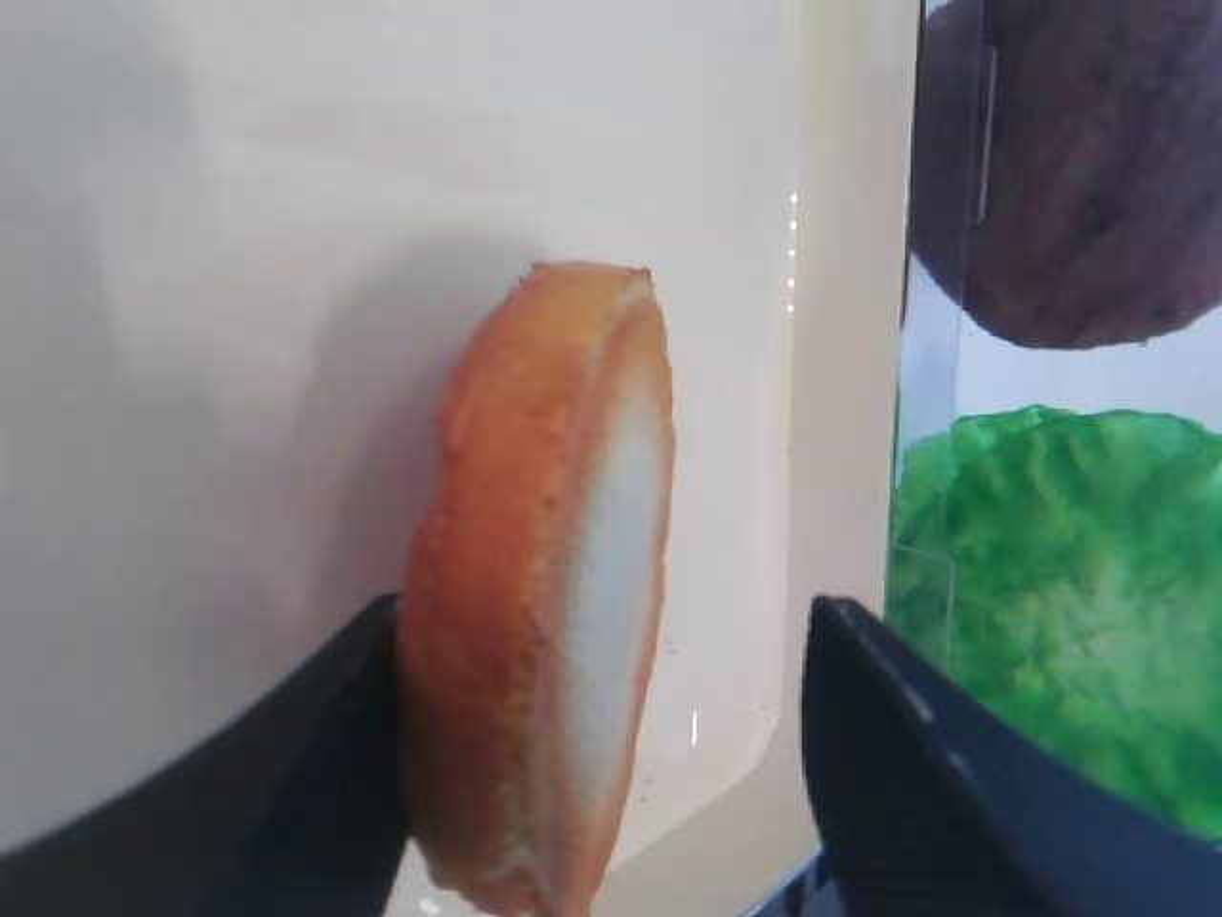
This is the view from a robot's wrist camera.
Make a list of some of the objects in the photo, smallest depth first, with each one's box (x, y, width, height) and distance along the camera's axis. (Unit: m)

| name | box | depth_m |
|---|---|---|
| white tray | [0, 0, 916, 917] | 0.134 |
| green plastic lettuce | [888, 407, 334, 430] | 0.246 |

